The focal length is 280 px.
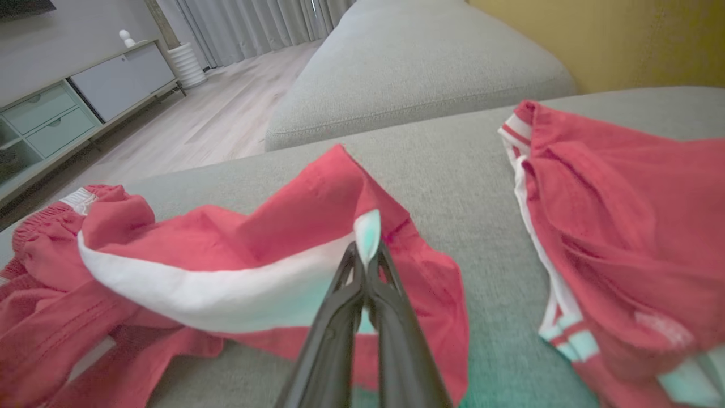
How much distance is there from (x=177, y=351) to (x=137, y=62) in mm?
2891

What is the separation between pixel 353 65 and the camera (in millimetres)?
562

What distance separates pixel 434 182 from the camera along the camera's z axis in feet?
0.69

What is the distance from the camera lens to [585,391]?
0.341ft

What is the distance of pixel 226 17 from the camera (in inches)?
117.95

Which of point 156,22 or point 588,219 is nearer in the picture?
point 588,219

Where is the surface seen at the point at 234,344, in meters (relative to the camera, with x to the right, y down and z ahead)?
(-0.069, 0.064, 0.149)

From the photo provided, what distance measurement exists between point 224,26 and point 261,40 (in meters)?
0.42

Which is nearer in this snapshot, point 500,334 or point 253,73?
point 500,334

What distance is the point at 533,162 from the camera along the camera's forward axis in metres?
0.13

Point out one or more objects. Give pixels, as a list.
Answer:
- garment [226, 237]

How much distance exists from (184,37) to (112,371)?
12.696 ft

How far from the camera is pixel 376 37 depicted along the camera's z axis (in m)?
0.70

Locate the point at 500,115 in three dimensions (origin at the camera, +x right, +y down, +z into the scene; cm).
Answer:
(14.3, -11.6, 28.7)

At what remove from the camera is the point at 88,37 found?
2.02 metres

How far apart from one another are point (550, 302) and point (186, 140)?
1966mm

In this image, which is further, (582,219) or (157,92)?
(157,92)

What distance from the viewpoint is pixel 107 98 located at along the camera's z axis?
6.057 ft
